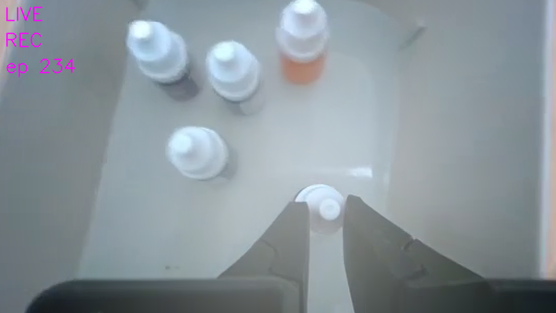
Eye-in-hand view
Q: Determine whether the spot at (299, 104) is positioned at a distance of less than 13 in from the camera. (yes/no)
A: yes
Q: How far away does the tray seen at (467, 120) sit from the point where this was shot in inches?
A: 4.0 in
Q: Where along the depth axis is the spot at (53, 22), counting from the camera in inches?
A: 4.2 in
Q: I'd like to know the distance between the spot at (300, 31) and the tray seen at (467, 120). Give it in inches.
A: 2.3 in
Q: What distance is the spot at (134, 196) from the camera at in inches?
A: 5.4 in
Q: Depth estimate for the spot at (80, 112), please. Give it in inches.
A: 4.7 in
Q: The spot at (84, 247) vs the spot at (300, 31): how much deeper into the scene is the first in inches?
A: 0.9 in
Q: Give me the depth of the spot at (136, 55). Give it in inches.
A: 4.3 in
